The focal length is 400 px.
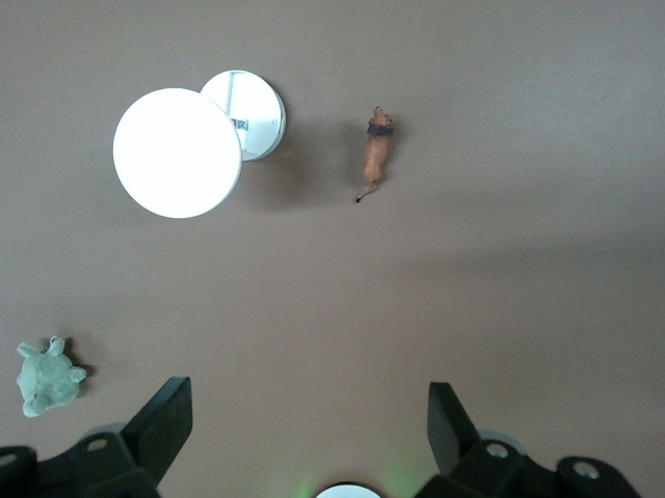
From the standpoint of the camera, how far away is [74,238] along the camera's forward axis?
24.63 inches

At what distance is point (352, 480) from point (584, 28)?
30.52 inches

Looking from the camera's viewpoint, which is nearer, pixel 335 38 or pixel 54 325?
pixel 335 38

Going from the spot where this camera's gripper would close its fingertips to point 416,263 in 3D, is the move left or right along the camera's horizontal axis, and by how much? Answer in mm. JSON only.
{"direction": "right", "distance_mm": 131}

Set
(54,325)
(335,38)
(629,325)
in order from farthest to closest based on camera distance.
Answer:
(54,325), (629,325), (335,38)

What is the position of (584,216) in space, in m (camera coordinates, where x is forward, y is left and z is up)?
(0.580, -0.361, 0.054)

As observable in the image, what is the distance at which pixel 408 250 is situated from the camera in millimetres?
604

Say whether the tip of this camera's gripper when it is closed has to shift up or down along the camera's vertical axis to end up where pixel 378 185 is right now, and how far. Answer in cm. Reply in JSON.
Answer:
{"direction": "up", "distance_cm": 16.1}

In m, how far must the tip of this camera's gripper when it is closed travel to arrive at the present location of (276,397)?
0.543

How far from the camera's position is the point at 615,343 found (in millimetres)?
620

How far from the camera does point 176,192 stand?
0.373m

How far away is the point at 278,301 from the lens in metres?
0.632

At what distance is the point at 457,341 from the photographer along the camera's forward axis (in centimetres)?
63.2

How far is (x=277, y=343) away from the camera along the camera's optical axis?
64.8 cm

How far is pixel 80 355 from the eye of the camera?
2.202 ft

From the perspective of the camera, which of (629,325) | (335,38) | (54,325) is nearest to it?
(335,38)

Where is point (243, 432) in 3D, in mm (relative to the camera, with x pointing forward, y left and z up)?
(687, 158, -307)

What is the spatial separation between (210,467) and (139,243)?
41.2 centimetres

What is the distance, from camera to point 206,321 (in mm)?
646

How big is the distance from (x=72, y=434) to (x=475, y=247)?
759 mm

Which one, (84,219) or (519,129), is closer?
(519,129)

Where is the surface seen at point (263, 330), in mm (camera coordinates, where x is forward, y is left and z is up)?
(644, 116, -123)

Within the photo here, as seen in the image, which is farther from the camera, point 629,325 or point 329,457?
point 329,457

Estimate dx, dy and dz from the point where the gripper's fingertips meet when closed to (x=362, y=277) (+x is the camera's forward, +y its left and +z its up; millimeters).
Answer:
(452, -51, 25)

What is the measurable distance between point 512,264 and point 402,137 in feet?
0.820

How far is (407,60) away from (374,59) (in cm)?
4.5

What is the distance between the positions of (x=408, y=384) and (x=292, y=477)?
0.271 meters
